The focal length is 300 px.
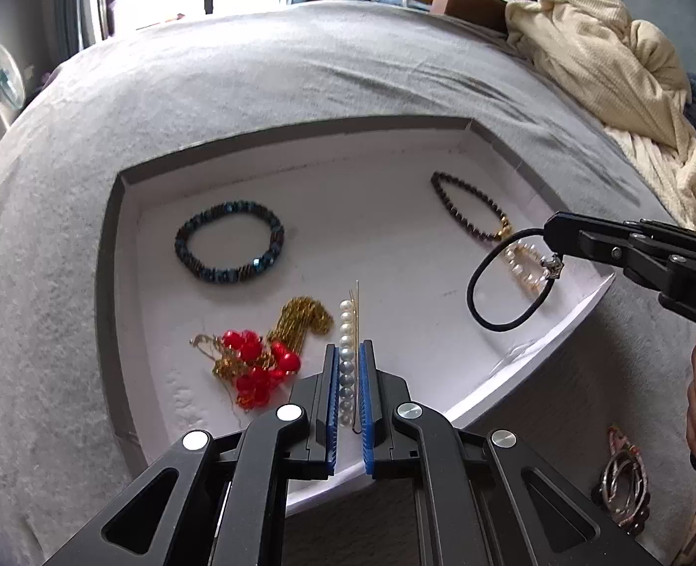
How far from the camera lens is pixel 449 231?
19.7cm

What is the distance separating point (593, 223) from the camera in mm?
104

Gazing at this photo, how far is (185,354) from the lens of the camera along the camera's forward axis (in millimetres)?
125

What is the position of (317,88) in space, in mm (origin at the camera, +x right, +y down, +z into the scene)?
(-35, -216, 289)

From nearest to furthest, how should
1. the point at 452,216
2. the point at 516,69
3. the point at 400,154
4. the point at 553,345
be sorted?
the point at 553,345, the point at 452,216, the point at 400,154, the point at 516,69

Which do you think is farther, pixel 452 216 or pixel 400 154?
pixel 400 154

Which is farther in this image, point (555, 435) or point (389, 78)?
point (389, 78)

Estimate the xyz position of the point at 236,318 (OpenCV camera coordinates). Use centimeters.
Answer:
(-5.4, 1.7, 14.0)

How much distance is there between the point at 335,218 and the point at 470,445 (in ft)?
0.488

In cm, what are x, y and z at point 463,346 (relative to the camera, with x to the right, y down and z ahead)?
(6.2, 3.4, 15.3)

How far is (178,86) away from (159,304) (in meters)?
0.296

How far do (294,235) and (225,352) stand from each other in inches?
3.37

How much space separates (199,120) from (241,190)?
4.71 inches

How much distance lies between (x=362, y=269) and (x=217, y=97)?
251 millimetres

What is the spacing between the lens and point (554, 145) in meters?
0.333

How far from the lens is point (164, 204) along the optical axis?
168mm

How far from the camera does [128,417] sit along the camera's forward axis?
83 millimetres

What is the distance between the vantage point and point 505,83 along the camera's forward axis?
49.3 cm

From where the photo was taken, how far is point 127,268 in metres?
0.130

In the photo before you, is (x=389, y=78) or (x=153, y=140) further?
(x=389, y=78)

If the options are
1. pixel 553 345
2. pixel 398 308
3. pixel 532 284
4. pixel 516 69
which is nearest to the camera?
pixel 553 345

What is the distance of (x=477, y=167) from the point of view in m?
0.249

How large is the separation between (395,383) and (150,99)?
37.6cm
